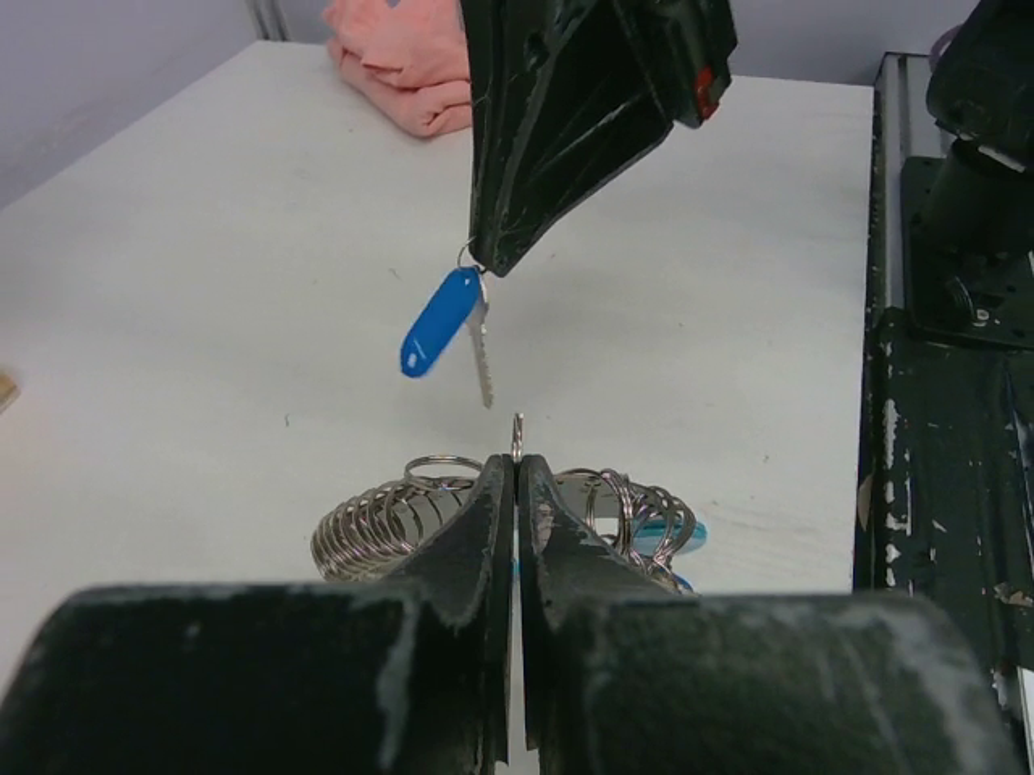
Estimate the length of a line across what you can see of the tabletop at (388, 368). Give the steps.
True span: about 53.4 cm
Edges: (12, 368), (860, 368)
Span in pixels = 860 - 12 = 848 px
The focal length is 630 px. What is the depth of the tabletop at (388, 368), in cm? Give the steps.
Depth = focal length * true span / span in pixels = 630 * 53.4 / 848 = 39.7 cm
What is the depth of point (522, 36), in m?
0.173
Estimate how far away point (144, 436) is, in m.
0.365
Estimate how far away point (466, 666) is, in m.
0.046
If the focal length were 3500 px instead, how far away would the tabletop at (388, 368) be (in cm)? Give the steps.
Depth = focal length * true span / span in pixels = 3500 * 53.4 / 848 = 220.4 cm
